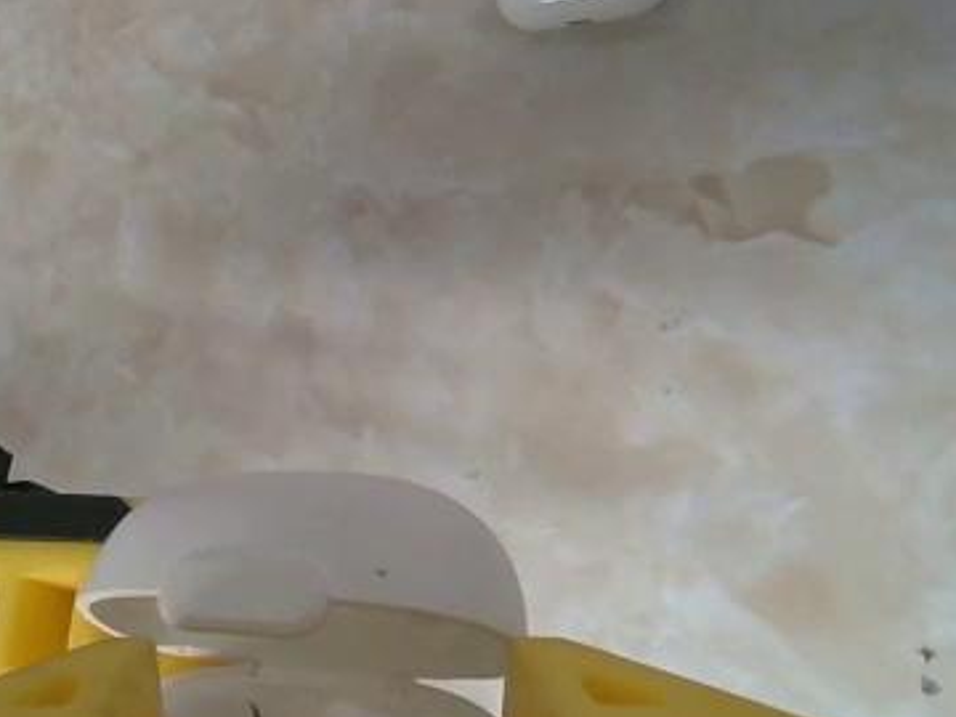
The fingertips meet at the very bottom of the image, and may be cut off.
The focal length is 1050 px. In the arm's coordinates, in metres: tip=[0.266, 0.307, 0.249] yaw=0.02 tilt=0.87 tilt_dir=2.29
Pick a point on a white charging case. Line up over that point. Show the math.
White charging case: pixel (335, 590)
Spot straight below the gripper: (342, 687)
Offset right in the image ≈ 0.003 m
Offset up in the image ≈ 0.010 m
Image right, in the arm's axes = (cos(yaw), sin(yaw)) = (cos(0.02), sin(0.02)) = (1.000, 0.020)
Image up, in the arm's axes = (-sin(yaw), cos(yaw)) = (-0.020, 1.000)
Move = offset right * image right + offset up * image up = 0.003 * (1.000, 0.020) + 0.010 * (-0.020, 1.000) = (0.003, 0.010) m
Target = tip + move = (0.266, 0.307) + (0.003, 0.010) = (0.269, 0.317) m
Length of the move = sqrt(0.003^2 + 0.010^2) = 0.010 m
Lined up before the move (within 0.02 m)? 0.010 < 0.02, so yes
